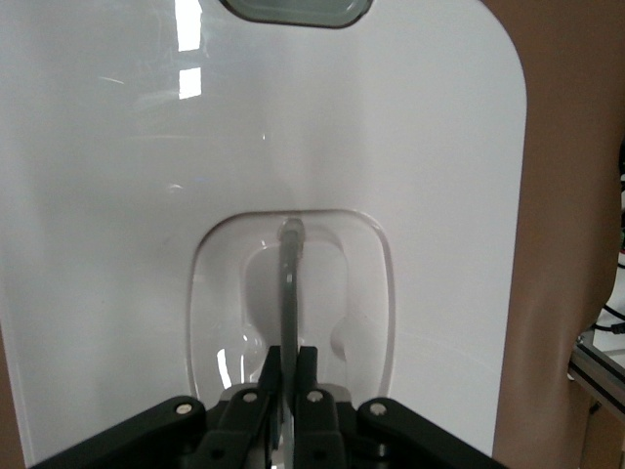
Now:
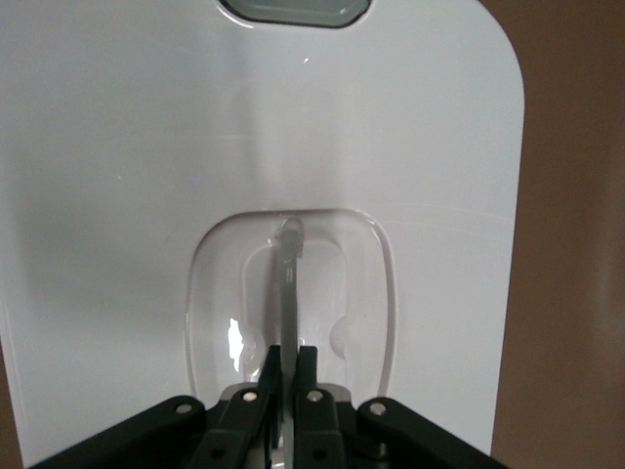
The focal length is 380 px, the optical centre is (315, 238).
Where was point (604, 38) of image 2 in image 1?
hidden
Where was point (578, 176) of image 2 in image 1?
hidden
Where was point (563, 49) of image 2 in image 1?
hidden
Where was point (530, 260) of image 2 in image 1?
hidden
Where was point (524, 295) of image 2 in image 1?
hidden
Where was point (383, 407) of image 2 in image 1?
on the gripper
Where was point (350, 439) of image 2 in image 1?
on the gripper
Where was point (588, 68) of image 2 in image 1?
hidden
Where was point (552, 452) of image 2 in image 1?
out of view
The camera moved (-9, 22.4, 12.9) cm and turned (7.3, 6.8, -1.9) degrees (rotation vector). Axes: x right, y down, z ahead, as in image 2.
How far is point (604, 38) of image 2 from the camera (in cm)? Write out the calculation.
Same point in image 1: hidden, so can't triangulate
Depth by eye: about 36.7 cm
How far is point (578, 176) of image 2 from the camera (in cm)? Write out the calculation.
Same point in image 1: hidden, so can't triangulate
Depth by eye: about 38.9 cm
